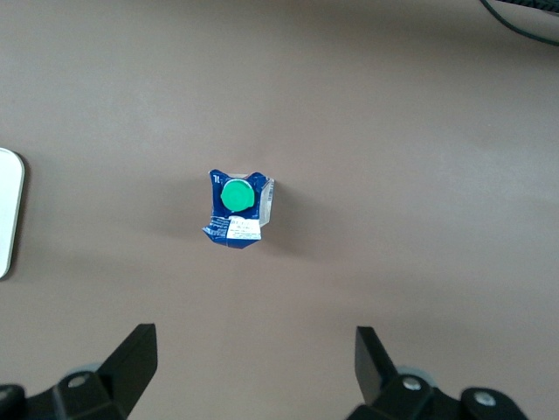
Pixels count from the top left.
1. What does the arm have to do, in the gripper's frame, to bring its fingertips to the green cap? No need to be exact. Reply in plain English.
About 3 cm to the left, 6 cm up and 19 cm forward.
